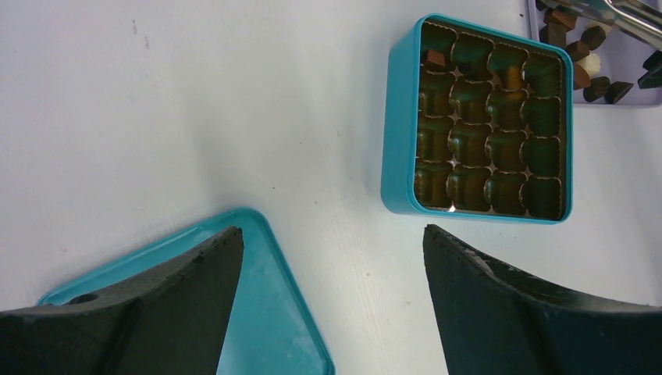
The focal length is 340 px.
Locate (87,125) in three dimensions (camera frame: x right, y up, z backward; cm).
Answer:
(-20.1, 5.1, -26.9)

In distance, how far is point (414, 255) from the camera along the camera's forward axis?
1.128ft

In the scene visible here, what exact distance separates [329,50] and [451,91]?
0.411ft

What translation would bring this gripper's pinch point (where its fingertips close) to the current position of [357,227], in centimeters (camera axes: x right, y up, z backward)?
(2.3, -1.9, -17.9)

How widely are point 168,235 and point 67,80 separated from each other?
0.481 ft

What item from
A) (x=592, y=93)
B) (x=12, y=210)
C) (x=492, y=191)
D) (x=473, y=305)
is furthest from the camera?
(x=592, y=93)

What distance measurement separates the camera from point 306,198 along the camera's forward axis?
0.32 m

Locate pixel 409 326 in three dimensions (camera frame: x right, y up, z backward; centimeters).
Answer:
(7.3, -13.8, -33.6)

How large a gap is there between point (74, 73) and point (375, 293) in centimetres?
32.2

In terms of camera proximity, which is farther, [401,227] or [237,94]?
[401,227]

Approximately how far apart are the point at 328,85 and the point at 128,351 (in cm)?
29.8

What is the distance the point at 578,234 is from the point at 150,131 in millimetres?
481

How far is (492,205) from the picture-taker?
0.32 meters

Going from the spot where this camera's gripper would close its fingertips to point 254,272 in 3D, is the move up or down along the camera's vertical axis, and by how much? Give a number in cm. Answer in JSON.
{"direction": "down", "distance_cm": 5.5}

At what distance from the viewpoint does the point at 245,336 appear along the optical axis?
290 mm

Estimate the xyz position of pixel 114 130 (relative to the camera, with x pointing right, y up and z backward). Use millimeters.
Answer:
(-182, 48, -274)

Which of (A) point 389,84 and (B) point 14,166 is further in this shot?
(A) point 389,84

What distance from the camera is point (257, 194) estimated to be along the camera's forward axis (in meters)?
0.30

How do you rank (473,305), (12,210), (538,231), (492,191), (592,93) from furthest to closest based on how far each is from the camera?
(592,93)
(538,231)
(492,191)
(12,210)
(473,305)

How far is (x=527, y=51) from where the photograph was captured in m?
0.34

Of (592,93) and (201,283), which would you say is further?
(592,93)

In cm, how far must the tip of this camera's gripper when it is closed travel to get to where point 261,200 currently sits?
16.8

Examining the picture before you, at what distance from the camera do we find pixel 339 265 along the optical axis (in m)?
0.32

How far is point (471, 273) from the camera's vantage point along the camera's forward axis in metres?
0.10

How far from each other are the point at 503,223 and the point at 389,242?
144mm

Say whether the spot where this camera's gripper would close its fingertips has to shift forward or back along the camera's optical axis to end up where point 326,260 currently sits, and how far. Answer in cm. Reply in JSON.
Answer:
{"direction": "forward", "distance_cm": 16.8}

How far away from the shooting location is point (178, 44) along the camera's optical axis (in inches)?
11.56
